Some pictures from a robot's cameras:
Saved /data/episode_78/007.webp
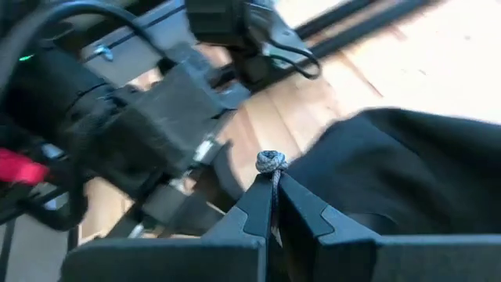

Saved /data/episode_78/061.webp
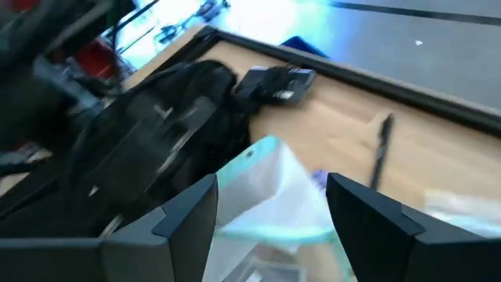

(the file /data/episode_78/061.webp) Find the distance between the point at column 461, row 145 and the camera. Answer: 31.9 cm
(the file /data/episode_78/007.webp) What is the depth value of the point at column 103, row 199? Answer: 41.5 cm
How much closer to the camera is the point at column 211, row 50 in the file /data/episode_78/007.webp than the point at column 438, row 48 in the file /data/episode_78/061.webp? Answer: 93.7 cm
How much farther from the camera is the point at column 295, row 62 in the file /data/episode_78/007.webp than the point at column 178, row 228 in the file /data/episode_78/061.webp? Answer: 34.0 cm
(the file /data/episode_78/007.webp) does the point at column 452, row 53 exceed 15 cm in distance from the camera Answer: yes
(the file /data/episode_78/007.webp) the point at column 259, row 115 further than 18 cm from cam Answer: yes
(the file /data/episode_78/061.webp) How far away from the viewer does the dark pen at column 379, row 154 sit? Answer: 35.0 cm
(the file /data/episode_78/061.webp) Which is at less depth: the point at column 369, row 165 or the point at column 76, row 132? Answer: the point at column 76, row 132
